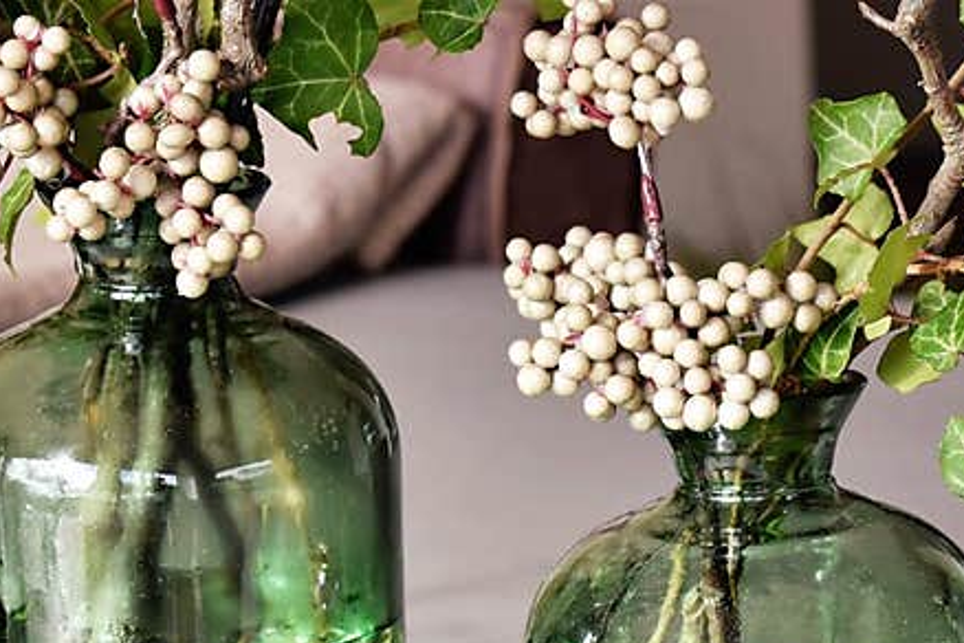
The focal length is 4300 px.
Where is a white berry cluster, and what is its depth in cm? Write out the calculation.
Pixel: (656, 333)
Opposite edges: (520, 311), (815, 329)
Span in pixels = sqrt((815 - 520)**2 + (329 - 311)**2) = 296 px
Actual span ~ 7.3 cm
Distance = focal length * actual span / span in pixels = 4300 * 7.3 / 296 = 106.0 cm
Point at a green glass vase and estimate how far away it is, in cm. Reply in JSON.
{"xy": [163, 637], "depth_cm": 111.6}
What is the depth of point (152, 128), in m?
1.064
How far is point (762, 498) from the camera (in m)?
1.108
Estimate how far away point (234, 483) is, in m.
1.112
